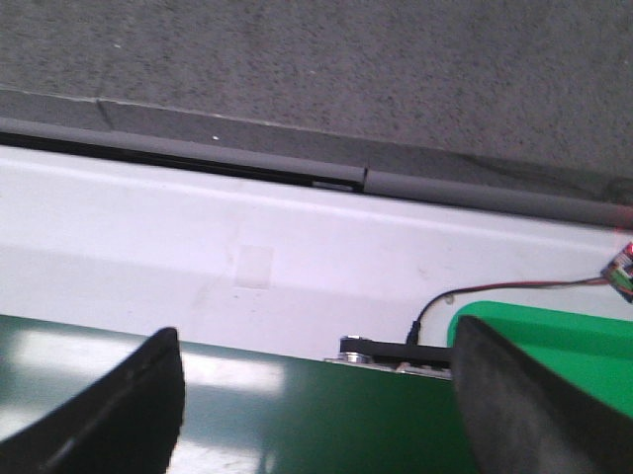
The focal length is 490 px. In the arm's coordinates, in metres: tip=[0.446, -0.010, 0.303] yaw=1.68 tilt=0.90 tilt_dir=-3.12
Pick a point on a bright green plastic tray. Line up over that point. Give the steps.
Bright green plastic tray: at (587, 350)
Going straight down, the gripper lands at: (293, 454)
Offset right in the image ~ 0.237 m
Offset up in the image ~ 0.079 m
Image right, in the arm's axes = (cos(yaw), sin(yaw)) = (cos(1.68), sin(1.68)) = (-0.109, 0.994)
Image up, in the arm's axes = (-sin(yaw), cos(yaw)) = (-0.994, -0.109)
Move = offset right * image right + offset up * image up = 0.237 * (-0.109, 0.994) + 0.079 * (-0.994, -0.109) = (-0.104, 0.227) m
Target = tip + move = (0.446, -0.010) + (-0.104, 0.227) = (0.342, 0.217) m
Distance to move = sqrt((-0.104)**2 + 0.227**2) = 0.250 m
Lined up before the move (within 0.02 m)? 0.250 >= 0.02, so no
